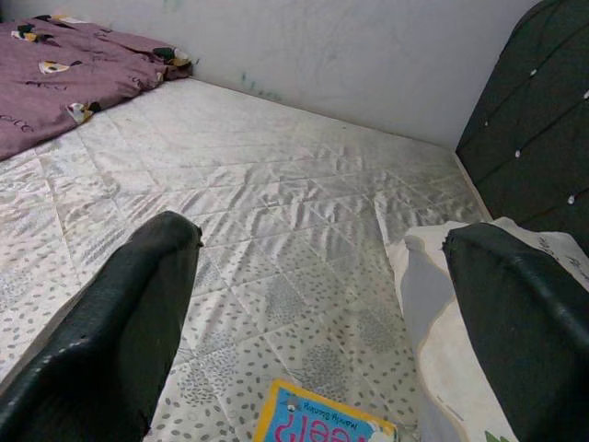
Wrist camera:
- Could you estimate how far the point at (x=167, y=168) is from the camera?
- 87.0 centimeters.
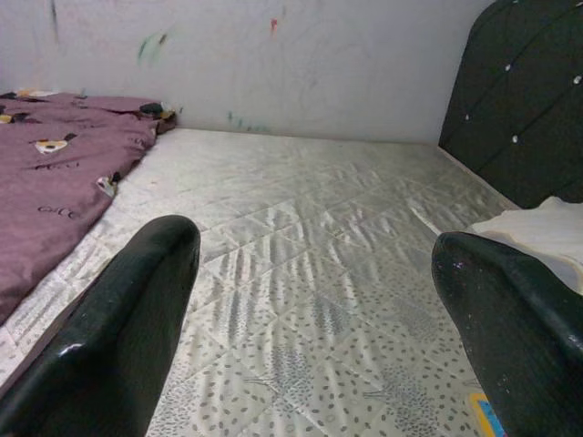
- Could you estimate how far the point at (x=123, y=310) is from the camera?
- 6.3 centimeters.
